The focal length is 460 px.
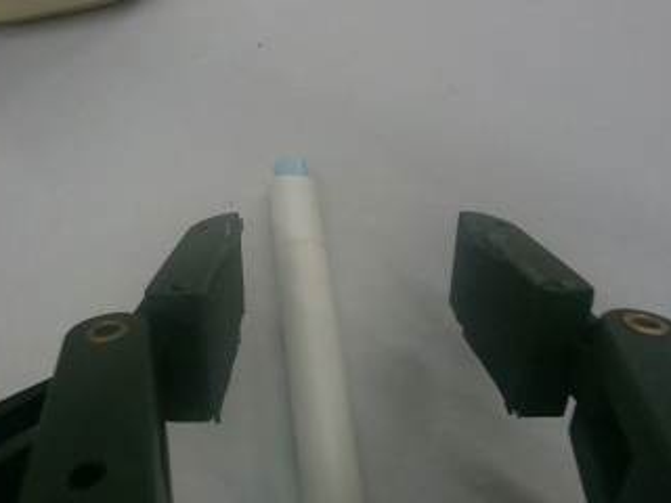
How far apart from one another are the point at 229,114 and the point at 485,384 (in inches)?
4.33

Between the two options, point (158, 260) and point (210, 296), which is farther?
point (158, 260)

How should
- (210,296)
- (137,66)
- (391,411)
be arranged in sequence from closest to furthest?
(210,296), (391,411), (137,66)

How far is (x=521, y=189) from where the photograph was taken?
136 mm

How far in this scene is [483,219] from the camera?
95mm

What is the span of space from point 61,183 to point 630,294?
0.534 ft

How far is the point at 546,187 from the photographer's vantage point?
13.6 centimetres

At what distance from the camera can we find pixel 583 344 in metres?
0.073

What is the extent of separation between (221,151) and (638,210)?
12.4cm

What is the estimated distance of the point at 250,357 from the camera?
0.366ft

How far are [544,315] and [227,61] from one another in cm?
13.5

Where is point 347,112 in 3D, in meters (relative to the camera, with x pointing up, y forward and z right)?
(0.045, 0.148, 0.004)

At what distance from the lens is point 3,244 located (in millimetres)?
123

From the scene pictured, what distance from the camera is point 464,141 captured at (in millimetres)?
143

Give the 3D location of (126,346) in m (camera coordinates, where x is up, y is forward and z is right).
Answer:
(-0.014, 0.064, -0.030)

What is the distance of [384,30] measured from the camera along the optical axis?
166 millimetres

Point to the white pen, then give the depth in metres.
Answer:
[313,336], 0.109 metres

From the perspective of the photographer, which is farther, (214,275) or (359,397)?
(359,397)
